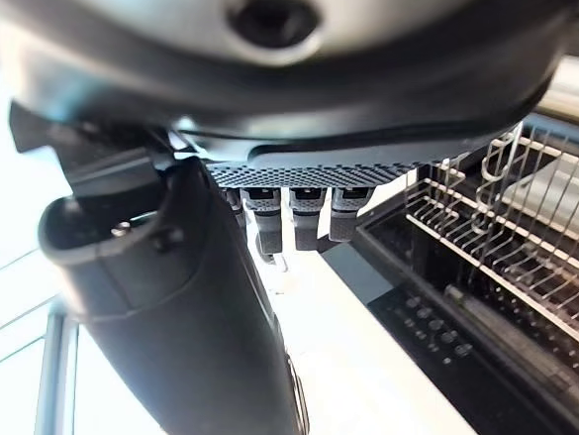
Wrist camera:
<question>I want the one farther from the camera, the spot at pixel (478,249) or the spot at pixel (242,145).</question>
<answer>the spot at pixel (478,249)</answer>
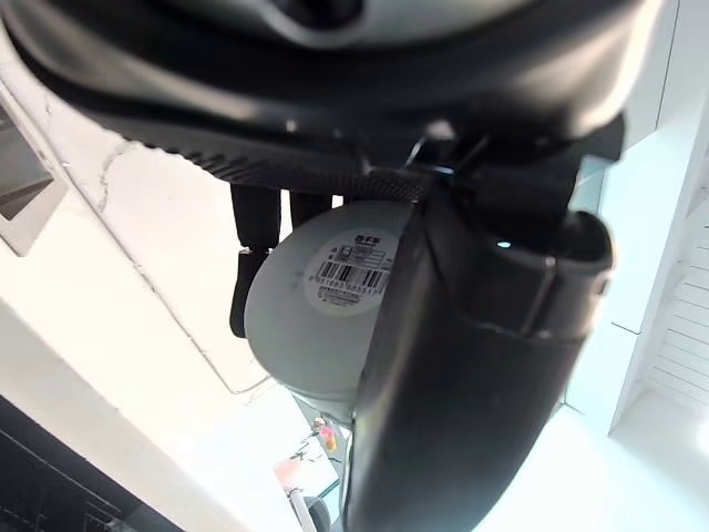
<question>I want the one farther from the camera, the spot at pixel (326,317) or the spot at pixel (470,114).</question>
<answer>the spot at pixel (326,317)</answer>
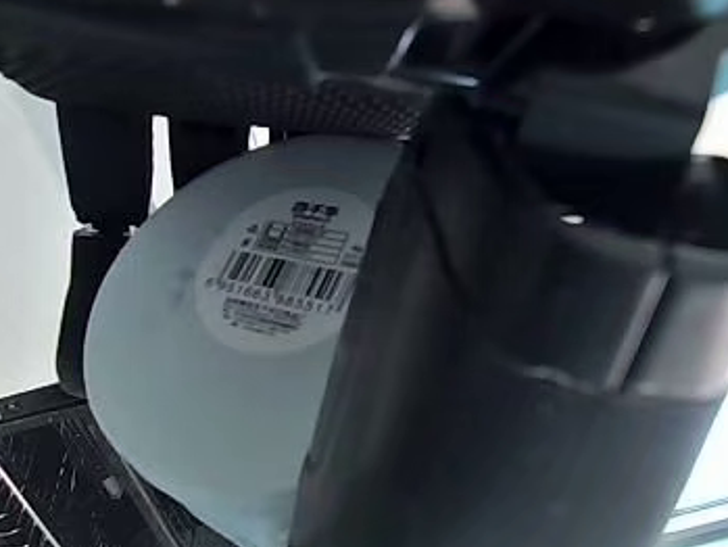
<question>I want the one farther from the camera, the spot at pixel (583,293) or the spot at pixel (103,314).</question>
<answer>the spot at pixel (103,314)</answer>
